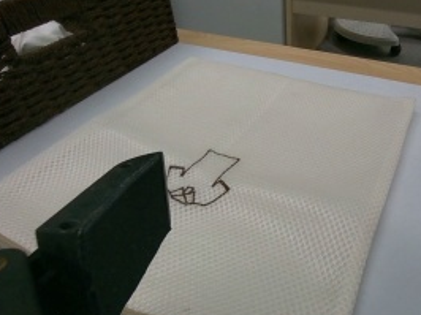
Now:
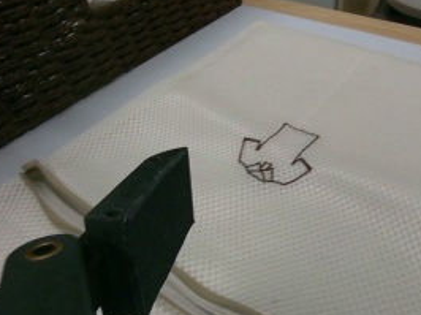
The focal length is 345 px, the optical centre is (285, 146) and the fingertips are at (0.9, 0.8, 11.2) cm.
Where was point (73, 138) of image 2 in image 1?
[1, 179]
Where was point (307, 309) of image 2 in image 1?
[214, 313]
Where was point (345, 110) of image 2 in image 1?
[266, 133]
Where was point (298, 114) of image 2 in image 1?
[222, 141]
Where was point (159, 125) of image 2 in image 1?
[89, 160]
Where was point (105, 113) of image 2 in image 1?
[35, 152]
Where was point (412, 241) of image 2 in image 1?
[315, 246]
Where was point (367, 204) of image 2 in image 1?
[278, 217]
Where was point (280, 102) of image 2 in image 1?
[206, 130]
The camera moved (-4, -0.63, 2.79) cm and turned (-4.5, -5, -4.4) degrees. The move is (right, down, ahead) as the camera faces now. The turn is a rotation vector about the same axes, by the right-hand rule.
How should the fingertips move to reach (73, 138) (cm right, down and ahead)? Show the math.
Same point in image 1: (1, 179)
Lens distortion: small
Without the rotation = (1, 179) rotated by (4.5, 5, 4.4) degrees = (48, 131)
Disparity in x = 48 - 73 = -25 px
Pixels from centre = 48 - 285 = -237 px
Depth = (focal length * move right - pixels from centre * move ahead) / disparity = (345 * (-4) - (-237) * 2.79) / (-25) = (-1380 - (-661.23)) / (-25) = -718.77 / (-25) = 28.8 cm
Right of the camera = (x - centre x) * depth / focal length = (73 - 285) * 28.8 / 345 = -17.7 cm
Down from the camera = (y - centre y) * depth / focal length = (138 - 146) * 28.8 / 345 = -0.7 cm
From the fingertips = (right, down, depth) - fingertips = (-17.7, -0.7, 28.8) - (0.9, 0.8, 11.2) = (-18.6, -1.5, 17.6) cm
Is that point where the fingertips would close? no
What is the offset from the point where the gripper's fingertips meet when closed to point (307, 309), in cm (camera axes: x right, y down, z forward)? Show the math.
Same point in image 1: (214, 313)
Lens distortion: small
Without the rotation = (214, 313) rotated by (4.5, 5, 4.4) degrees = (236, 274)
Disparity in x = 236 - 307 = -71 px
Pixels from centre = 236 - 285 = -49 px
Depth = (focal length * move right - pixels from centre * move ahead) / disparity = (345 * (-4) - (-49) * 2.79) / (-71) = (-1380 - (-136.71)) / (-71) = -1243.29 / (-71) = 17.5 cm
Right of the camera = (x - centre x) * depth / focal length = (307 - 285) * 17.5 / 345 = 1.1 cm
Down from the camera = (y - centre y) * depth / focal length = (309 - 146) * 17.5 / 345 = 8.3 cm
From the fingertips = (right, down, depth) - fingertips = (1.1, 8.3, 17.5) - (0.9, 0.8, 11.2) = (0.2, 7.5, 6.3) cm
Is that point where the fingertips would close? no
